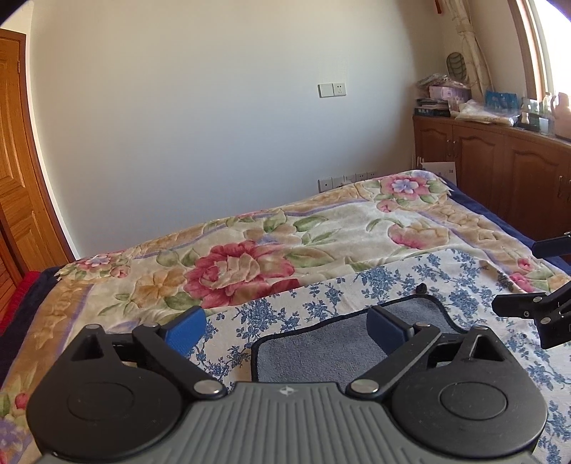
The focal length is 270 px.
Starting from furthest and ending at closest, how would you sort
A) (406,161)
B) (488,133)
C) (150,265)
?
(406,161)
(488,133)
(150,265)

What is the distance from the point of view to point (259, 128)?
4.593 ft

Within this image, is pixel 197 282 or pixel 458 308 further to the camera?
pixel 197 282

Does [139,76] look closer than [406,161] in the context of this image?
Yes

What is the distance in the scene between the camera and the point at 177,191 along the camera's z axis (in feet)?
4.76

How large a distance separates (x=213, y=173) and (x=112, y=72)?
923 millimetres

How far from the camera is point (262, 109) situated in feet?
4.45

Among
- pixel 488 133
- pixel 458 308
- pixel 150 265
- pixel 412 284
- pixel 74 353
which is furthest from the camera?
pixel 488 133

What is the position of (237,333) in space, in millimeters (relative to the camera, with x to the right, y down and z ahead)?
(-82, 139, 408)

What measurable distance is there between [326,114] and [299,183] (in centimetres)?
46.3

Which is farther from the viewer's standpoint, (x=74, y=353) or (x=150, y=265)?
(x=150, y=265)

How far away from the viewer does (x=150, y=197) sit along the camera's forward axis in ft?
4.68

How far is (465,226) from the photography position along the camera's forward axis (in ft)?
1.99

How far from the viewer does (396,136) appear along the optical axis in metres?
1.57

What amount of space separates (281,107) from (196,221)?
0.84 m

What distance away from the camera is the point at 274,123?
140.4 cm

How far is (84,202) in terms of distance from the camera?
1.31 m

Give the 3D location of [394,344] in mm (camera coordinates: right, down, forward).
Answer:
(47, 44, 107)

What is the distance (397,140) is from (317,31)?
0.89 metres

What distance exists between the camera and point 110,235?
1.45 metres

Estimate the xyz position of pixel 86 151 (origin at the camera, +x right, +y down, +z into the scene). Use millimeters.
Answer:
(-1224, -578, 1184)

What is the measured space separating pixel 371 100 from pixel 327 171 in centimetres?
55.5

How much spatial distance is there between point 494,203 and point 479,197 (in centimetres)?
11.8
